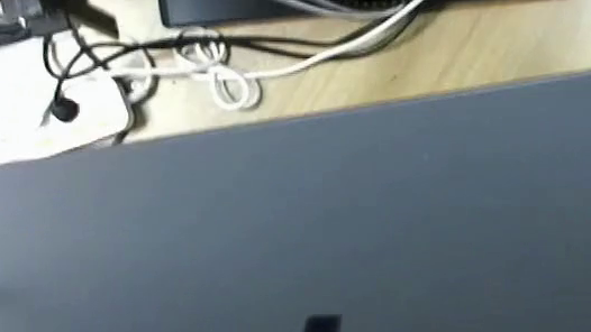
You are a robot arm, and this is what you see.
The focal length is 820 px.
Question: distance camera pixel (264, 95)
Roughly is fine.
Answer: About 126 centimeters.

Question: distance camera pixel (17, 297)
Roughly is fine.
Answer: About 47 centimeters.

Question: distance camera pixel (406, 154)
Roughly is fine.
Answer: About 45 centimeters.

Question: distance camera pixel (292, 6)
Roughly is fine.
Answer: About 122 centimeters.

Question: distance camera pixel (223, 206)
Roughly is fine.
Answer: About 46 centimeters.

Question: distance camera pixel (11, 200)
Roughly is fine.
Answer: About 47 centimeters.

